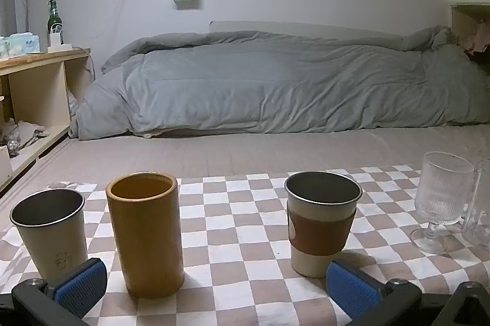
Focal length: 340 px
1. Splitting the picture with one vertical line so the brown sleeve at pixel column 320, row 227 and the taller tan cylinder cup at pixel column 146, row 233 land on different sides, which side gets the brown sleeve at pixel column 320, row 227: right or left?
Right.
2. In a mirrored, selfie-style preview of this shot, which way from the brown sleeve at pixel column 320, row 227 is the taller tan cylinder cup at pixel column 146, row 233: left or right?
Right.
